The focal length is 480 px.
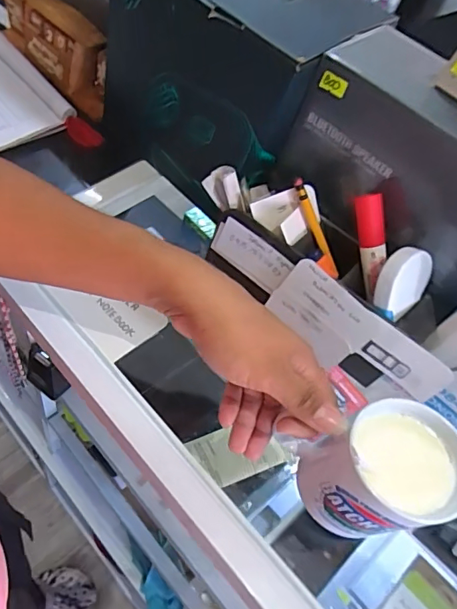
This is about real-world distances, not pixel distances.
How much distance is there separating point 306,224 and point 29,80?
0.411 m

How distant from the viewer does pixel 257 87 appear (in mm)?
435

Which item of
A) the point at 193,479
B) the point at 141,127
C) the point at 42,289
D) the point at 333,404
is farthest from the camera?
the point at 141,127

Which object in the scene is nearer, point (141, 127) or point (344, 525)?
point (344, 525)

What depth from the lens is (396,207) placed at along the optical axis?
0.458 m

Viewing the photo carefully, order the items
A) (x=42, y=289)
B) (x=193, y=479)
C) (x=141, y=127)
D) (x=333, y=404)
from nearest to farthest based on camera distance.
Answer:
(x=333, y=404) → (x=193, y=479) → (x=42, y=289) → (x=141, y=127)

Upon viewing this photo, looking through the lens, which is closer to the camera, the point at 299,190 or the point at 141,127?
the point at 299,190

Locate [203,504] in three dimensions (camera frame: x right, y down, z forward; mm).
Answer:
(-27, 168, 395)

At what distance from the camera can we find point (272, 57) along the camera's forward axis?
407 mm

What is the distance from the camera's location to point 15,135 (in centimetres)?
55.2

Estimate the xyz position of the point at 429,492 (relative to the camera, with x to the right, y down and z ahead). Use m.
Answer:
(0.122, 0.124, 0.343)

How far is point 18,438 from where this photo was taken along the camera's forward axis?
51.70 inches

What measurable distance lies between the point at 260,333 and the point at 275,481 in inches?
15.94

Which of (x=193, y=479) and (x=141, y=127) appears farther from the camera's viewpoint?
(x=141, y=127)

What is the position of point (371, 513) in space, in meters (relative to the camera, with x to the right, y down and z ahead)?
(0.087, 0.141, 0.340)

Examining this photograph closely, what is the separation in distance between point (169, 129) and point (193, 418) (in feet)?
1.277

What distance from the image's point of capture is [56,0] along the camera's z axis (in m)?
0.598

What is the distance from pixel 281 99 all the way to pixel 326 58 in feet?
0.138

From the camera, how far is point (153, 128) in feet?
1.792

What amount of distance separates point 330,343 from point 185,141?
0.261 metres

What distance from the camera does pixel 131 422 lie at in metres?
0.413

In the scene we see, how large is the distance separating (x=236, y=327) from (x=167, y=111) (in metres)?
0.303

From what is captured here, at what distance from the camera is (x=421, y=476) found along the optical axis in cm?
34.9
